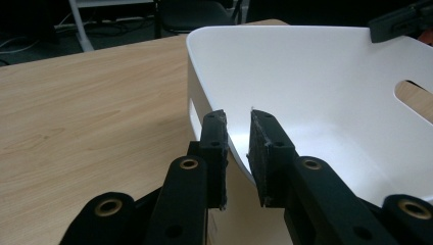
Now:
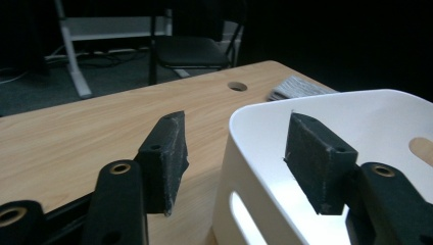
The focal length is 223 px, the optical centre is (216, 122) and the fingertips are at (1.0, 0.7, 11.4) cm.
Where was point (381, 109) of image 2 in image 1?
[366, 50]
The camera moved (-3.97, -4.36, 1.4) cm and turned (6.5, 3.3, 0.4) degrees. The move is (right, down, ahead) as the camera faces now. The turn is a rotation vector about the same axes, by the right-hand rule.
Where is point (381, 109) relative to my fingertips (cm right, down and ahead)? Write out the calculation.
Same point in image 1: (366, 50)
Lens distortion: small
Without the rotation = (366, 50) rotated by (-6.5, -3.3, -0.4) degrees = (344, 78)
Shift in x = 344 − 381 = -37 px
Pixels from centre = 344 − 216 = 128 px
Depth = (focal length × move right − pixels from centre × move ahead) ÷ shift = (223 × (-3.97) − 128 × 1.4) ÷ (-37) = (-885.31 − 179.2) ÷ (-37) = -1064.51 ÷ (-37) = 28.8 cm
Right of the camera ≈ 21.5 cm
Down from the camera ≈ -1.7 cm
Offset = (right, down, depth) − fingertips = (21.5, -1.7, 28.8) − (1.0, 0.7, 11.4) = (20.5, -2.4, 17.4) cm
Would the fingertips close on that exact spot? no
